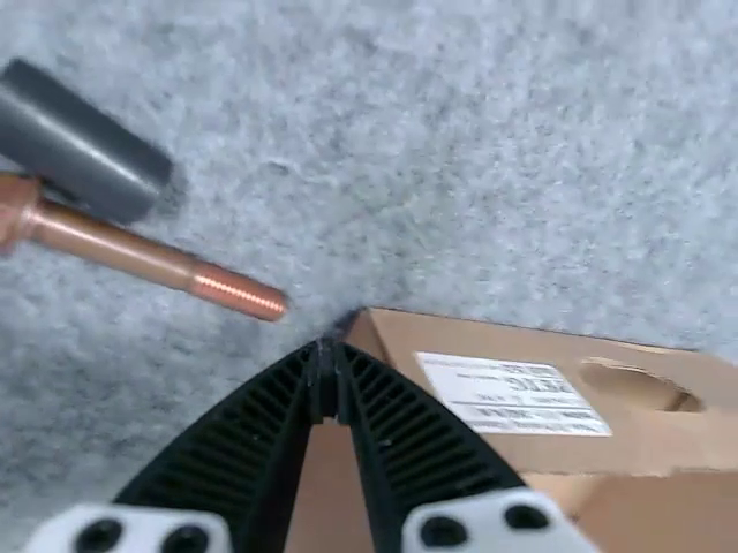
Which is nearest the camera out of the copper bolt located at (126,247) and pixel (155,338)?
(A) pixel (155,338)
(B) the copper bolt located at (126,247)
B
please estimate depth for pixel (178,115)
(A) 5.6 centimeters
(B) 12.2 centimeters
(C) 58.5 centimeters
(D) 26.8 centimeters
B
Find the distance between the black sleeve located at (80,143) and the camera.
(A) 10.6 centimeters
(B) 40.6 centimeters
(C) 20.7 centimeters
A
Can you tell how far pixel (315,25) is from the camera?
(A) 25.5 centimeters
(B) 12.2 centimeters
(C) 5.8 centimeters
B
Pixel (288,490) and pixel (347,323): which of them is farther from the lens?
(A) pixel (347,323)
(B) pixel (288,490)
A
